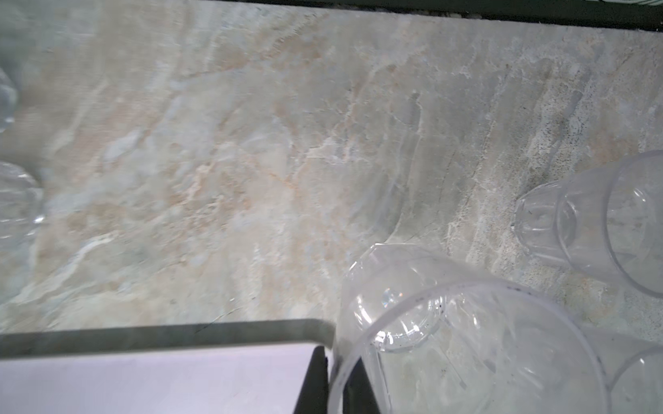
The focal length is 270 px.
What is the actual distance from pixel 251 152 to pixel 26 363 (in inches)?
9.22

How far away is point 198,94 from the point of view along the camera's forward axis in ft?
0.782

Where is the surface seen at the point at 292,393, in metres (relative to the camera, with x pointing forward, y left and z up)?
(0.226, 0.032, -0.145)

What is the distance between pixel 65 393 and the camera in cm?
21.6

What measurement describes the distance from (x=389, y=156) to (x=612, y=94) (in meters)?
0.232

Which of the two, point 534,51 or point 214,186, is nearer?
point 214,186

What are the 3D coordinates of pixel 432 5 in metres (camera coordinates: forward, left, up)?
(0.267, -0.100, 0.187)

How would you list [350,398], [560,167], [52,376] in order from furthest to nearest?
[560,167] > [52,376] > [350,398]

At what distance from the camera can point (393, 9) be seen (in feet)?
0.852

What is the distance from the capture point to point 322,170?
24.1cm

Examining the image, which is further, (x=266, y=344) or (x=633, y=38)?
(x=633, y=38)

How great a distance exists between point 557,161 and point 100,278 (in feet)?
1.366

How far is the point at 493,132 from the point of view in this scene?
0.830 ft

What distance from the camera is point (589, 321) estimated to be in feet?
0.814

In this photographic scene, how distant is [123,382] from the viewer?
0.219 meters

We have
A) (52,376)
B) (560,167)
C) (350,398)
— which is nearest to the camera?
(350,398)

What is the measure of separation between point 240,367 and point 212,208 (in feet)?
0.415

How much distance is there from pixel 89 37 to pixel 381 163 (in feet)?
0.900

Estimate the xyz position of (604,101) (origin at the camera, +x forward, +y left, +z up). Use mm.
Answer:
(262, -266, 97)

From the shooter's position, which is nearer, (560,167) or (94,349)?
(94,349)

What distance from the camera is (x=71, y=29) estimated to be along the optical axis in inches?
9.25

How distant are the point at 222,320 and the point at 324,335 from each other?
86mm

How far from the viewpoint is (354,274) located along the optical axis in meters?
0.235
